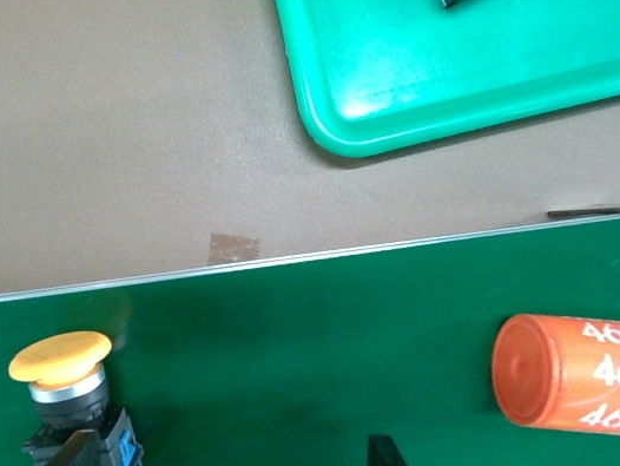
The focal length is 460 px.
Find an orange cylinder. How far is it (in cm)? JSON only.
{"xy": [567, 373], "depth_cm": 16.8}
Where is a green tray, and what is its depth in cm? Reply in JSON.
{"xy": [395, 72], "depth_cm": 25.5}
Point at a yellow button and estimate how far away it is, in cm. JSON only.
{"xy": [59, 360], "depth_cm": 18.1}
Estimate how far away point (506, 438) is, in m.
0.211
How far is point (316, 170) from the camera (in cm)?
26.3
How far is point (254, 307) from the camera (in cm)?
20.4
